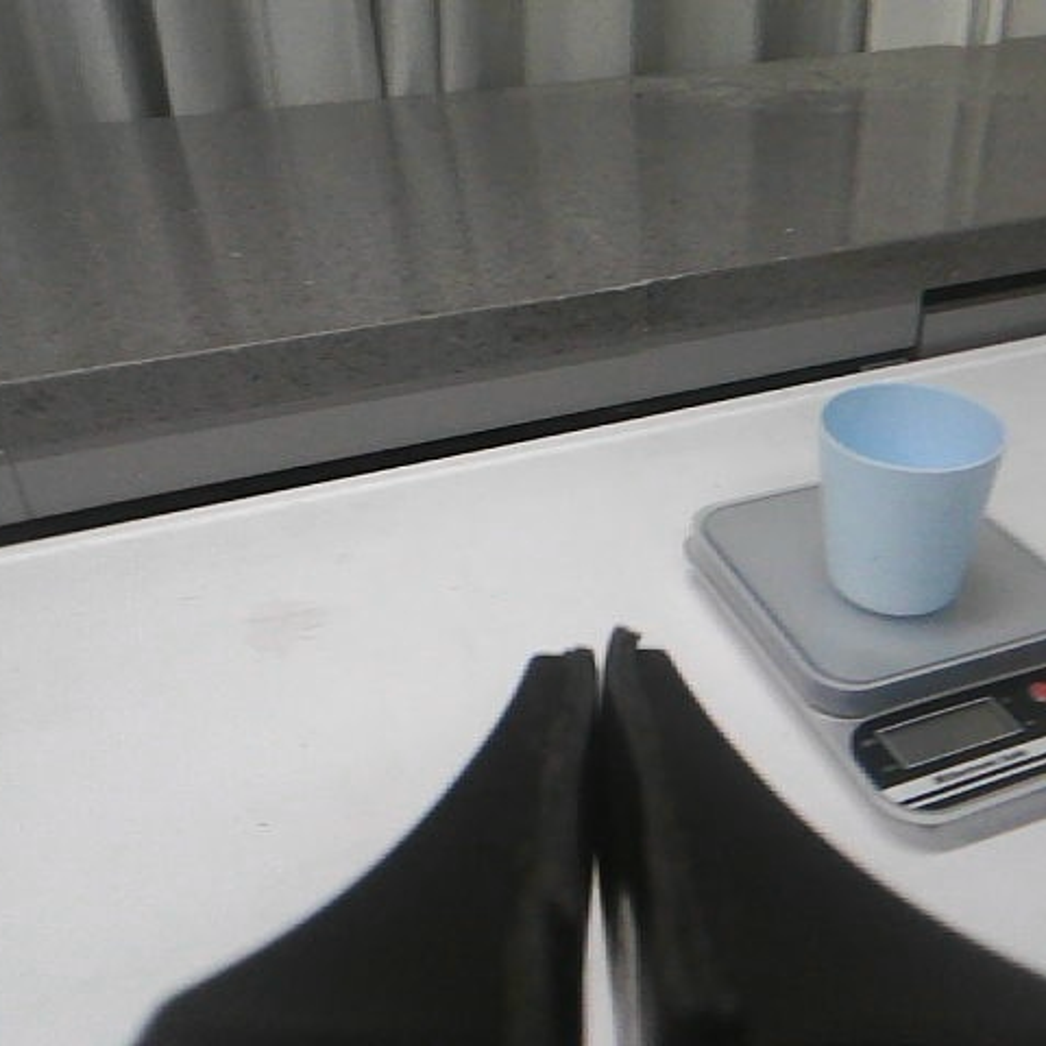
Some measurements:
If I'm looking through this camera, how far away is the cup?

It's about 42.9 cm away.

